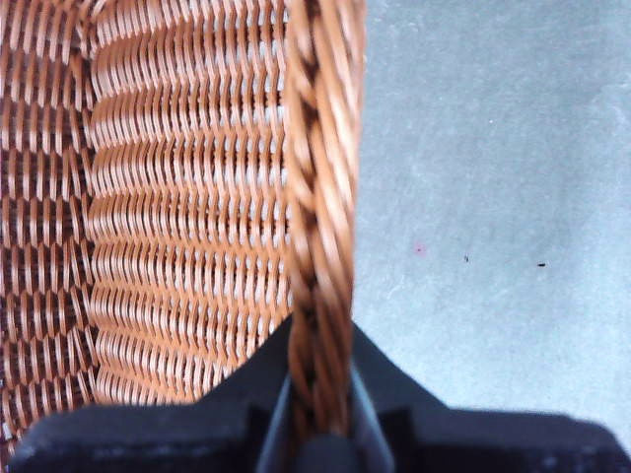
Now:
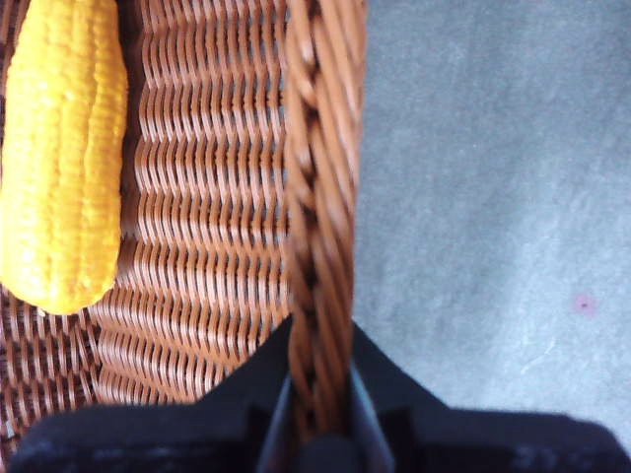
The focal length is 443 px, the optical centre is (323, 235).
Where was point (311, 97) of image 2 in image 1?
moved
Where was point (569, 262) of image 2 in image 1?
[406, 224]
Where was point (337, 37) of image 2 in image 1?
moved
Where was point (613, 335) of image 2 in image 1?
[438, 266]
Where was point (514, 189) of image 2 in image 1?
[371, 185]
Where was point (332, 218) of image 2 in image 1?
moved
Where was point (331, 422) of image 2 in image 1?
on the gripper
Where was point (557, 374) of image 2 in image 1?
[408, 296]
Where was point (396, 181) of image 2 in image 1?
hidden
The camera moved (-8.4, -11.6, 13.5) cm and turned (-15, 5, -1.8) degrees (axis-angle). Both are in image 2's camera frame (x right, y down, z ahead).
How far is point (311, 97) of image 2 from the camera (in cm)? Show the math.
In image 1: it moved, so can't triangulate
Depth by eye ≈ 8.7 cm
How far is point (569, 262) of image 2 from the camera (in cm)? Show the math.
In image 1: (406, 224)
Lens distortion: small
Corrected for the turn = (406, 224) rotated by (15, -5, 1.8) degrees = (371, 107)
Shift in x = 371 − 569 = -198 px
Pixels from centre = 371 − 323 = 48 px
Depth = (focal length × move right − pixels from centre × move ahead) ÷ shift = (443 × (-8.4) − 48 × 13.5) ÷ (-198) = (-3721.2 − 648) ÷ (-198) = -4369.2 ÷ (-198) = 22.1 cm
